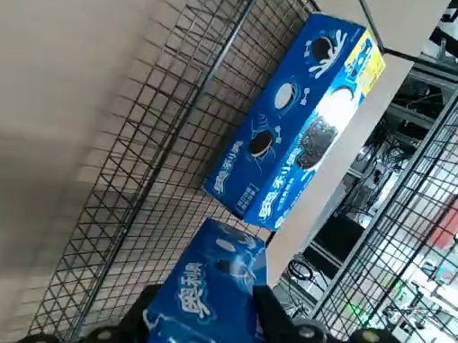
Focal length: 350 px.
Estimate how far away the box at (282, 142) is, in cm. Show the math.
True size ≈ 17.0 cm
Edges: (237, 215), (357, 25)
Apparent size = √((357 − 237)² + (215 − 25)²) = 225 px
Distance from the camera = focal length × true size / apparent size = 350 × 17.0 / 225 = 26.4 cm
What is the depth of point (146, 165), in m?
0.256
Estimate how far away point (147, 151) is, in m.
0.251
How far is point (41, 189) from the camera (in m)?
0.209
